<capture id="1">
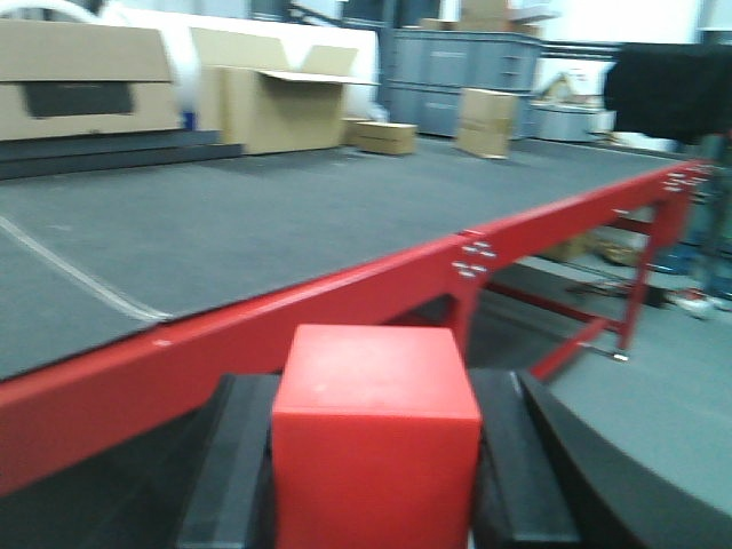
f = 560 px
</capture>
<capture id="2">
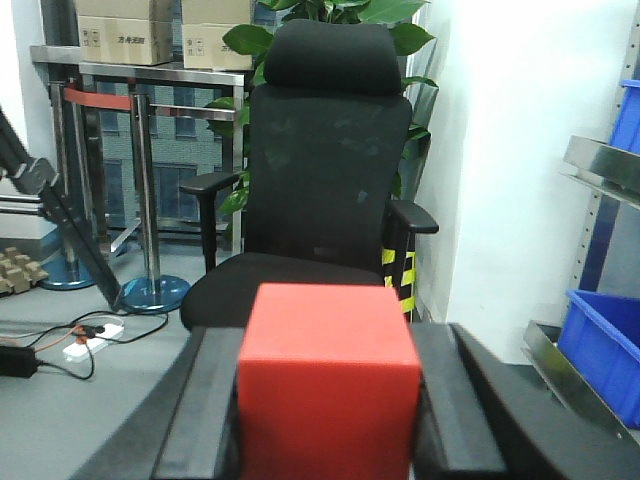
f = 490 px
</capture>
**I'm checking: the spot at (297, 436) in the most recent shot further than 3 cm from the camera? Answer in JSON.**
{"estimate": true}

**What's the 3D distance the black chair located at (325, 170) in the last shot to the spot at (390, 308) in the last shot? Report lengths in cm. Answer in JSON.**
{"estimate_cm": 139.0}

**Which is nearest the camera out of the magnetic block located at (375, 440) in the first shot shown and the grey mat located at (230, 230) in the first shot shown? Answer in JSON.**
{"estimate": "magnetic block"}

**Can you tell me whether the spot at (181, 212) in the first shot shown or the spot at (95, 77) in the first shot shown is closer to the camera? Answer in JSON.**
{"estimate": "spot at (181, 212) in the first shot shown"}

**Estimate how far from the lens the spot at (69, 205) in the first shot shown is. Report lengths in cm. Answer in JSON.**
{"estimate_cm": 111.9}

